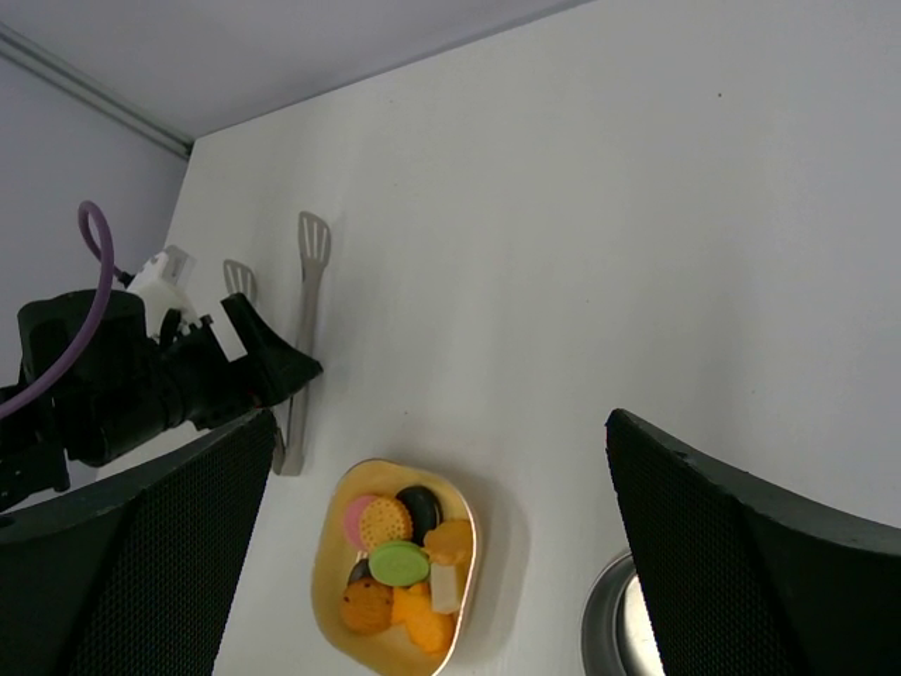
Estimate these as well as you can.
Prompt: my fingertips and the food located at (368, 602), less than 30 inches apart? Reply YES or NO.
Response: YES

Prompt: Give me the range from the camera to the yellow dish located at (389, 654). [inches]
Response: around 15.7 inches

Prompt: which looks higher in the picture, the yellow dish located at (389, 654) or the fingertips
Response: the fingertips

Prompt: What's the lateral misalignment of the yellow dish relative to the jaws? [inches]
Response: left: 1.6 inches

